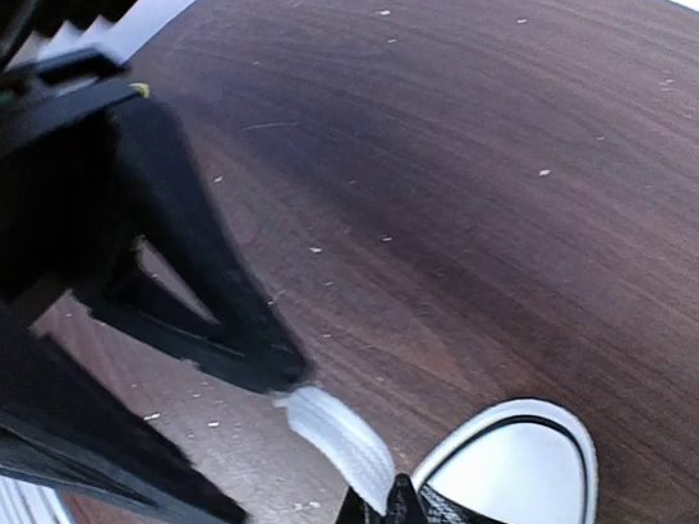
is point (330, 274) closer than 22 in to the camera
yes
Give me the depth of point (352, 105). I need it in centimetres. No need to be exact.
The camera is separated from point (352, 105) by 34 cm.
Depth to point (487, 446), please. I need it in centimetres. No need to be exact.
Point (487, 446) sits 17 cm from the camera.
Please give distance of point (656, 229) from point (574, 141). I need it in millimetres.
Straight-line distance, point (656, 229) to point (574, 141): 84 mm.
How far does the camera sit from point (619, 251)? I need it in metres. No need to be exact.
Point (619, 251) appears at a camera distance of 0.22 m.
